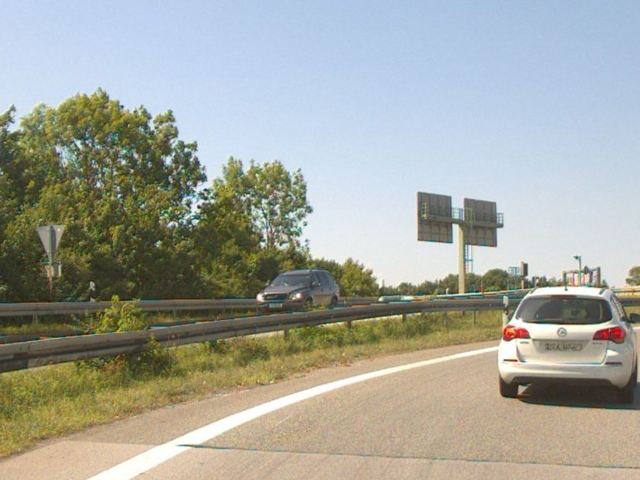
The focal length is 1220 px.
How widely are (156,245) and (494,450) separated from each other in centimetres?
3402

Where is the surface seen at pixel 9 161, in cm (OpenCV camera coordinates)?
(-1113, -270, 4364)

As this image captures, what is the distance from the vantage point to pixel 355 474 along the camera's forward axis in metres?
9.63

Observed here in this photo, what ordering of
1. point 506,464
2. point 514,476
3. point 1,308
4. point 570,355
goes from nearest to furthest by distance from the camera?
point 514,476
point 506,464
point 570,355
point 1,308

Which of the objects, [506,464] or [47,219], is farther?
[47,219]

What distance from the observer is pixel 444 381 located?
1868cm

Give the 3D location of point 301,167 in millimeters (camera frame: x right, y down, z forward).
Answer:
(-955, -3451, 61619)

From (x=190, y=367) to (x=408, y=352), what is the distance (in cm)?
769

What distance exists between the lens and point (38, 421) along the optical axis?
1188 cm

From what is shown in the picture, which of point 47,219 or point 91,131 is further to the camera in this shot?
point 91,131

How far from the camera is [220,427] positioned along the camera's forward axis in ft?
40.7

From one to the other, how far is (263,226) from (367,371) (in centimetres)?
4405

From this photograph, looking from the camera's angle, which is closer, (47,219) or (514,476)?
(514,476)

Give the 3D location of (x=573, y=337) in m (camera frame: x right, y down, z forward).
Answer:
(3.16, 1.16, 15.25)

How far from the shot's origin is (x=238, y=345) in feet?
72.8

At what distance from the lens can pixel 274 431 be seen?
12198 millimetres

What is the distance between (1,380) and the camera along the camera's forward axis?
47.8 feet

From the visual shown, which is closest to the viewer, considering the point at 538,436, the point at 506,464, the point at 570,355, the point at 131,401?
the point at 506,464

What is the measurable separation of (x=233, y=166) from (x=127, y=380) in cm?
4591

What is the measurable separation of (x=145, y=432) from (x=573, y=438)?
4.31m

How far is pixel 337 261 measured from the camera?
237 ft

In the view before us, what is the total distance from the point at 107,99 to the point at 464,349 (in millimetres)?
29651

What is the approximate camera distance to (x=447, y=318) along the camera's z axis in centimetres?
3608
